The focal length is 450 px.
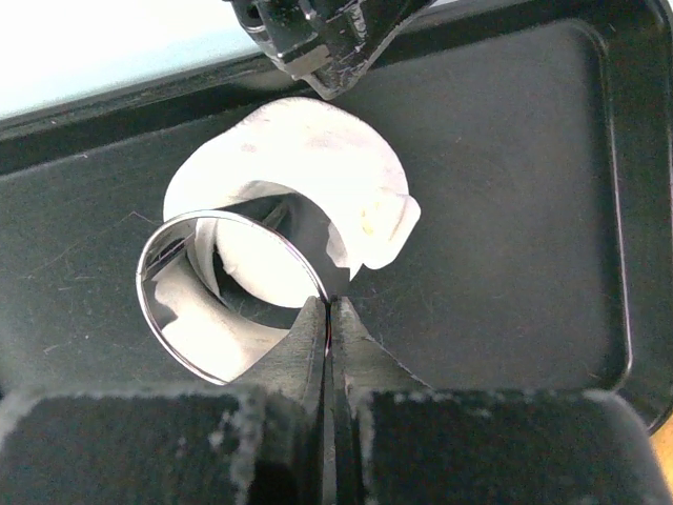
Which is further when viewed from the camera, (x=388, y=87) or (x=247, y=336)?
(x=388, y=87)

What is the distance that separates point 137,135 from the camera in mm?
175

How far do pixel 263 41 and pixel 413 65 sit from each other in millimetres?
123

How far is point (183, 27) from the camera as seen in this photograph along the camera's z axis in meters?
0.171

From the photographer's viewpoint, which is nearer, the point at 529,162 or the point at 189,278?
the point at 189,278

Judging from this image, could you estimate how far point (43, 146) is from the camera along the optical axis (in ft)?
0.527

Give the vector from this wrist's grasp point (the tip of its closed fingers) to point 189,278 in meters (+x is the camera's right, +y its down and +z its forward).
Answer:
(-0.053, -0.008, 0.022)

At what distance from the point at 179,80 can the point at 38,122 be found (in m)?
0.049

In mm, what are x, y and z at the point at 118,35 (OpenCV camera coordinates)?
(-81, -81, 166)

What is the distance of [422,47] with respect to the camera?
19.2 centimetres

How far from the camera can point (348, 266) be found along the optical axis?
16.8 cm

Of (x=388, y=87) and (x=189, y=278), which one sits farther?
(x=388, y=87)

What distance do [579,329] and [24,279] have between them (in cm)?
27.4

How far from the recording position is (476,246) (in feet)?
0.737

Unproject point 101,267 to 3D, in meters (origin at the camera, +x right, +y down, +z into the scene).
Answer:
(-0.096, 0.006, 0.183)

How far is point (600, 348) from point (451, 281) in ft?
0.362

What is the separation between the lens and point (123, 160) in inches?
6.95

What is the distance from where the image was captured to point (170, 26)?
6.70 inches

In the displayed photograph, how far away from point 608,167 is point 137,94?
8.80 inches

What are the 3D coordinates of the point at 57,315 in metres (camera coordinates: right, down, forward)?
(-0.114, 0.026, 0.182)

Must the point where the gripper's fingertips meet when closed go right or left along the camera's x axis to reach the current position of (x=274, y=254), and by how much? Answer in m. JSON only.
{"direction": "left", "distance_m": 0.022}

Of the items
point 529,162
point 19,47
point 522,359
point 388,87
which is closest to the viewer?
point 19,47

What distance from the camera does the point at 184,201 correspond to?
17.3cm

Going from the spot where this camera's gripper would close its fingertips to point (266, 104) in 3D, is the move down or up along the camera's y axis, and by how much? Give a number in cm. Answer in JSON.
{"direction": "up", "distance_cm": 7.8}

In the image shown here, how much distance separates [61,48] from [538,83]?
0.202 m

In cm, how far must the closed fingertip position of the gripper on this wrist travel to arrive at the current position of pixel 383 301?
7.3

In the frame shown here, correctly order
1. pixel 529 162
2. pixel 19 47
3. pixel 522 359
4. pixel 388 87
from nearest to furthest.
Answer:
pixel 19 47, pixel 388 87, pixel 529 162, pixel 522 359
